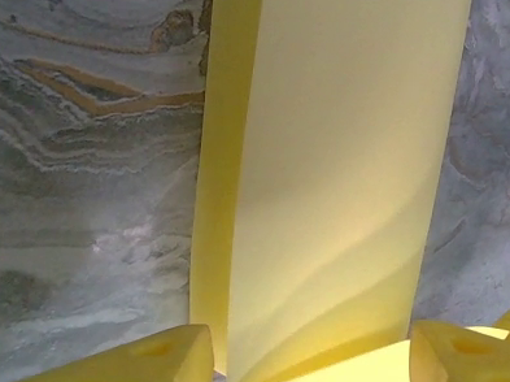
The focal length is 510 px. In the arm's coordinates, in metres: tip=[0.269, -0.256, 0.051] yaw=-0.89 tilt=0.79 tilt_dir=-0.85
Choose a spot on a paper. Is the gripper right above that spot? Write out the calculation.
Paper: at (339, 21)
Where the gripper would land: (216, 281)
Error right in the picture ≈ 0.036 m
Error up in the picture ≈ 0.052 m
Picture right, in the arm's axes = (cos(yaw), sin(yaw)) = (cos(-0.89), sin(-0.89)) = (0.629, -0.777)
Picture up, in the arm's axes = (-sin(yaw), cos(yaw)) = (0.777, 0.629)
Move = error right × picture right + error up × picture up = 0.036 × (0.629, -0.777) + 0.052 × (0.777, 0.629) = (0.063, 0.005) m
Target = tip + move = (0.269, -0.256) + (0.063, 0.005) = (0.332, -0.251) m
Distance to move = √(0.063² + 0.005²) = 0.063 m
Lined up (within 0.02 m)? 0.063 ≥ 0.02, so no
